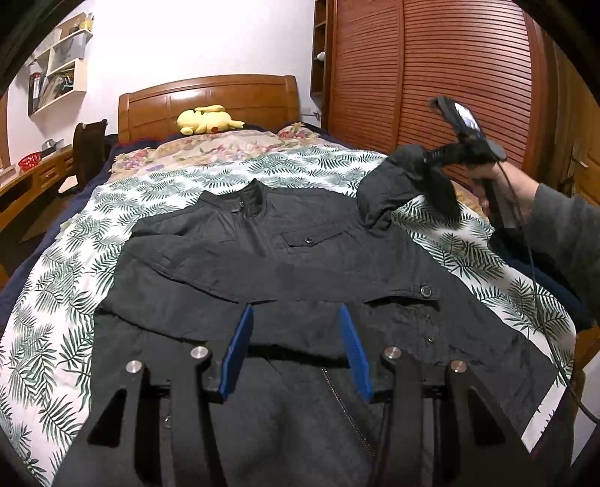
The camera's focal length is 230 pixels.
1. What's the distance to point x=318, y=364 from the camera position, in inches?
The z-distance from the camera to point x=318, y=364 is 8.0 in.
2. Taking depth into account, what's the distance between point x=244, y=392 and point x=329, y=335, in inches?
The straight-line distance between point x=244, y=392 and point x=329, y=335 is 3.8 in.
3. Check whether the distance from the camera to point x=257, y=366 exceeds 12 in.
No.
